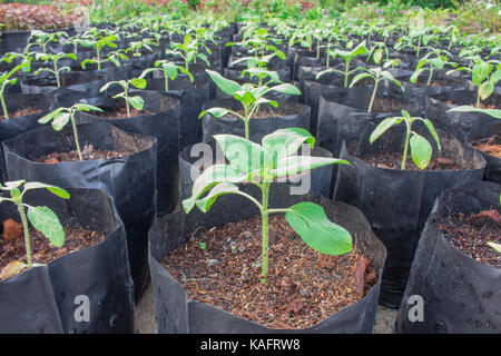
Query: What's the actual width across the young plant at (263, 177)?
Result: 14.3 cm
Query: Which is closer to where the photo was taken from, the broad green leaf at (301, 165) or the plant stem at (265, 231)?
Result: The broad green leaf
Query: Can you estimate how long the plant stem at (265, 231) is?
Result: 8.8 cm
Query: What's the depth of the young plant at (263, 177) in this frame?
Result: 45.3 cm
